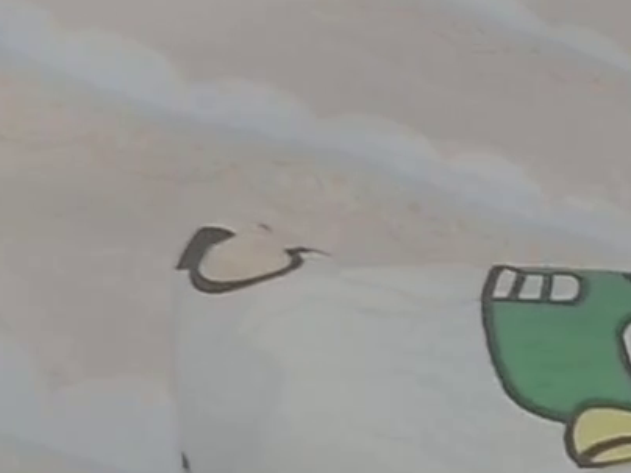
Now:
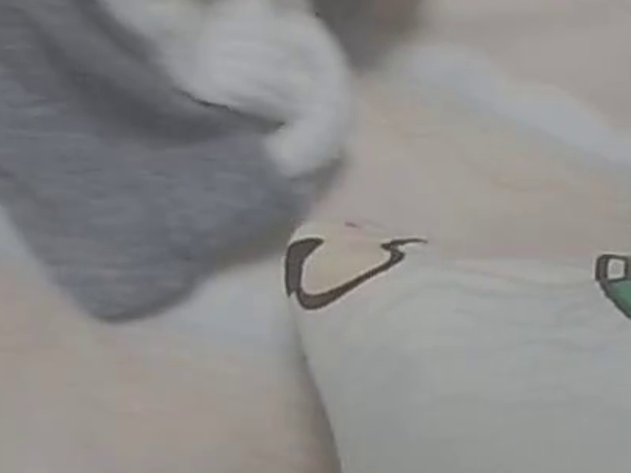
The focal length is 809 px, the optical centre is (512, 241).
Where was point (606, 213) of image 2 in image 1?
[140, 171]
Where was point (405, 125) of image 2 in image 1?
out of view
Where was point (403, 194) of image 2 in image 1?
out of view
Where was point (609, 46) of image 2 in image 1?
out of view
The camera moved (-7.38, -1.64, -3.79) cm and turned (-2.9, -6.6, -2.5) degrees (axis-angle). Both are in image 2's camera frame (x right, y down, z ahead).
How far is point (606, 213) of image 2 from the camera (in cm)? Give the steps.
Match in image 1: (140, 171)
Lens distortion: too large to triangulate
Depth by eye: about 18.7 cm
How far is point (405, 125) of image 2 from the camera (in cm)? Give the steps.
Match in image 1: out of view, so can't triangulate
Depth by eye: about 17.6 cm
